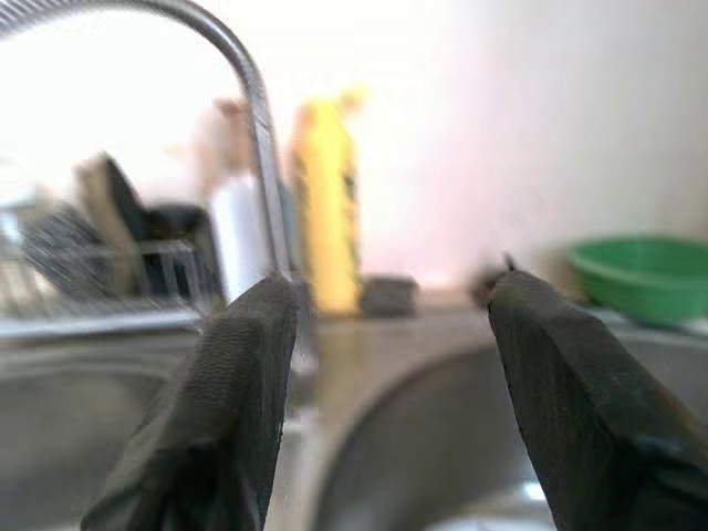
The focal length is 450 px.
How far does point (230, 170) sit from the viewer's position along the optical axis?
1.184ft

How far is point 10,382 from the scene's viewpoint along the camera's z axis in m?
0.342

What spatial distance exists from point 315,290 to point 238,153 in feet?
0.451

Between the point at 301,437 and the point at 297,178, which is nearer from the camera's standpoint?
the point at 301,437

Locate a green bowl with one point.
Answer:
[641,272]

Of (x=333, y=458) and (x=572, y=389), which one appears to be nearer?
(x=572, y=389)

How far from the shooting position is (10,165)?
14.98 inches

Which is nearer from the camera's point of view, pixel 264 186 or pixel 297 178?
pixel 264 186

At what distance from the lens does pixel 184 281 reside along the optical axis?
37.1 centimetres

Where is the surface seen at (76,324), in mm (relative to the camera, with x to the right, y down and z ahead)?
(-224, 51, 360)

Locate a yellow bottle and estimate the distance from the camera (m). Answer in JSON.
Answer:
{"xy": [326, 204], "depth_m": 0.387}

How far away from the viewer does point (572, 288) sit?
43.7 cm

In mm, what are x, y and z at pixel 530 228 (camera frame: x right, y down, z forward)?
(177, -33, 448)

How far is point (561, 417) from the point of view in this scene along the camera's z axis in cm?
6.6

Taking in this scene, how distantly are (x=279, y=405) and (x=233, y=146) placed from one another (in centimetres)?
31.7

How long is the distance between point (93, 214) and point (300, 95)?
0.195 m

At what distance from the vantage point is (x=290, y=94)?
1.290 ft

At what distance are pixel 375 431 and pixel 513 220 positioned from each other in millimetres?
261

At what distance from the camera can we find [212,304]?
1.262 feet
